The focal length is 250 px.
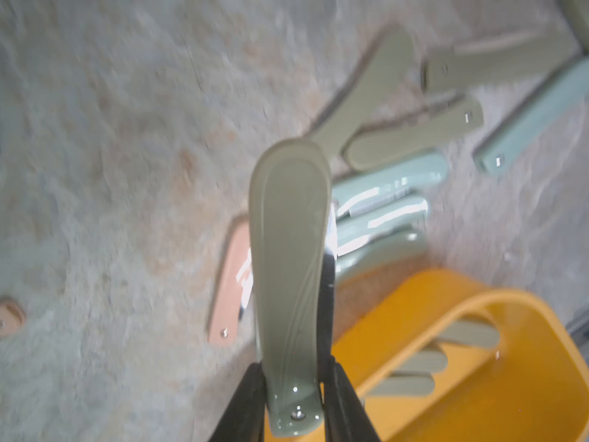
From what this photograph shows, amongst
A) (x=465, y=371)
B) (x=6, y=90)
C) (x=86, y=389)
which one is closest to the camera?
(x=6, y=90)

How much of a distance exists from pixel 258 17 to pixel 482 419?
0.341 meters

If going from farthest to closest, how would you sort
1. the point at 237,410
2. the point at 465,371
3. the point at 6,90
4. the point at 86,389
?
1. the point at 465,371
2. the point at 86,389
3. the point at 6,90
4. the point at 237,410

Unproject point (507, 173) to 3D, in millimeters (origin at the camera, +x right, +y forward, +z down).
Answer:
(167, 191, -34)

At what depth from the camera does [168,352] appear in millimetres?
198

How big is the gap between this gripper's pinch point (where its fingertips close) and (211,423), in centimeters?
18.4

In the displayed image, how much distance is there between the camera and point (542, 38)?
0.167m

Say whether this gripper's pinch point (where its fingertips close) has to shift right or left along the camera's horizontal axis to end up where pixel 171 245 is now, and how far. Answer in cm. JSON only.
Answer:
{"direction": "left", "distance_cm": 9.0}

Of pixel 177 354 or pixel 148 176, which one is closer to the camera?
pixel 148 176

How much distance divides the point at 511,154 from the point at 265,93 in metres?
0.182

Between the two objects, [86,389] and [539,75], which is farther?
[86,389]

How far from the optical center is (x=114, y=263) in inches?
7.06

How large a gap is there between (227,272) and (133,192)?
0.081 m

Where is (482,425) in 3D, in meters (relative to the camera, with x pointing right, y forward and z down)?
(0.165, 0.207, 0.167)

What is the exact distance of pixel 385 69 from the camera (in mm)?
165

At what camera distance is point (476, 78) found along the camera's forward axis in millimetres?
172

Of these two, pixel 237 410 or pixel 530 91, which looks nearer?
pixel 237 410

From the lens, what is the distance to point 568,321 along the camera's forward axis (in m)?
0.228

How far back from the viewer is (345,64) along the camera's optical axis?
16.3cm

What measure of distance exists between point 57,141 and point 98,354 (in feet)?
0.490

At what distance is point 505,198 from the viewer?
0.642ft

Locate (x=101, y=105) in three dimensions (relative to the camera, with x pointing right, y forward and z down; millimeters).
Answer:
(-119, 157, -66)

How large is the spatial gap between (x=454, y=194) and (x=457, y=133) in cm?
4.4

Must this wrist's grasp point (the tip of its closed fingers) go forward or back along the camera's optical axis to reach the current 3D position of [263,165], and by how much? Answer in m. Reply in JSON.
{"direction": "back", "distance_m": 0.027}

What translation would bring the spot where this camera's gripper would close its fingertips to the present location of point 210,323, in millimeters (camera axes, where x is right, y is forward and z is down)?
(-67, 99, 21)

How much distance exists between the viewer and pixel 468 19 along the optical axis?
0.164 m

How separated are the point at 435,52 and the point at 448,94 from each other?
27 mm
